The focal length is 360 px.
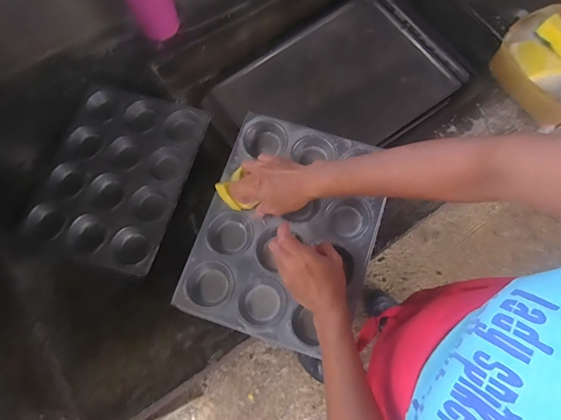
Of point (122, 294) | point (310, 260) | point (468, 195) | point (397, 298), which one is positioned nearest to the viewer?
point (468, 195)

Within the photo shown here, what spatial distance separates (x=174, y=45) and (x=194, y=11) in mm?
96

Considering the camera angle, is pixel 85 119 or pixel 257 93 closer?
pixel 85 119

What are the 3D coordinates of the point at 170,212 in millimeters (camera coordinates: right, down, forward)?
(-188, 6, 634)

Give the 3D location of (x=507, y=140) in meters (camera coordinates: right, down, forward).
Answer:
(0.210, -0.064, 0.333)

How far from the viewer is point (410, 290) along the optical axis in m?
1.294

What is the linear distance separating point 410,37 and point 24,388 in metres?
0.975

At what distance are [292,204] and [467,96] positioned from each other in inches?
21.38

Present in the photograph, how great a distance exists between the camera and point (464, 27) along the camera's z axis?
0.799 metres

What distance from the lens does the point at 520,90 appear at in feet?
2.147

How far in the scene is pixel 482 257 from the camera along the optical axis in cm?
133.8

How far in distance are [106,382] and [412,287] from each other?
1.057 meters

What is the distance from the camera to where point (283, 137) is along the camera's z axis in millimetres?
579

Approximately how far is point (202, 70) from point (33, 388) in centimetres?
67.2

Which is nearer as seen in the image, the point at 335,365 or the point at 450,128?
the point at 335,365

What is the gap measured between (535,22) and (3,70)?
981 millimetres

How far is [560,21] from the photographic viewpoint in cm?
66.2

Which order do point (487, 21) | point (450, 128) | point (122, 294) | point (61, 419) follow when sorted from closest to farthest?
point (61, 419) → point (122, 294) → point (450, 128) → point (487, 21)

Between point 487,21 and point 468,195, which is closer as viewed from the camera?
point 468,195

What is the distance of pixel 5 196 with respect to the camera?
0.688 meters

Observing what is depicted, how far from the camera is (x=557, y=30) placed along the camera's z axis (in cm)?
65.7

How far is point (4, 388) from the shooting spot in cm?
45.8

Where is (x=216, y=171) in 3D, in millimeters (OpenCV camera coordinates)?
(-120, -73, 701)
